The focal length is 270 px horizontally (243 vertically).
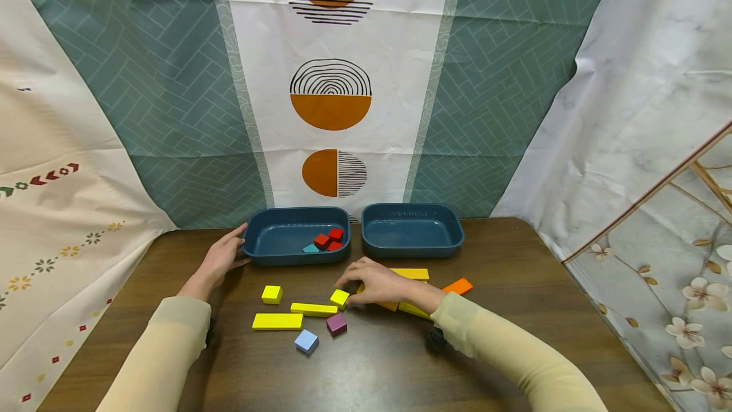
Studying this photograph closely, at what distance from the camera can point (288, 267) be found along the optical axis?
0.619m

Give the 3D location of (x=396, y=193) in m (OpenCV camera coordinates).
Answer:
(0.070, -0.038, 0.703)

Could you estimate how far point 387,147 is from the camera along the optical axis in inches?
23.65

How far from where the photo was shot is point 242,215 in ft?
2.311

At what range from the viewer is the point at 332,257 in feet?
2.062

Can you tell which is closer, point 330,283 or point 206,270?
point 206,270

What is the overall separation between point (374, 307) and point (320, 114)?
1.489 ft

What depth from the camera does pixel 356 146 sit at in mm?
595

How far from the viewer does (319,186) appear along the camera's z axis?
663 mm

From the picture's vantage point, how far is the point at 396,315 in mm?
562

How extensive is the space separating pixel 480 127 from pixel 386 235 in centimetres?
35.4

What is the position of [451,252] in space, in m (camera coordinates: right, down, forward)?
(0.200, 0.123, 0.659)

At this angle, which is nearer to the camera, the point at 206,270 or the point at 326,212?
the point at 206,270

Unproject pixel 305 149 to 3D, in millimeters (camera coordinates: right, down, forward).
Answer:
(-141, -141, 595)

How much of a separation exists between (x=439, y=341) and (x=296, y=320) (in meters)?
0.265

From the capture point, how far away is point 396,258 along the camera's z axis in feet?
2.166

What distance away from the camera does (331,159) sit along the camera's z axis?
61.2cm

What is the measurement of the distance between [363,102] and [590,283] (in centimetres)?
64.5

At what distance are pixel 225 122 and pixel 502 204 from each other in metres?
0.703

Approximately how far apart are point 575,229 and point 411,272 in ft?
1.321

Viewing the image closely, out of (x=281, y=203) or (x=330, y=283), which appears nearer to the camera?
(x=330, y=283)
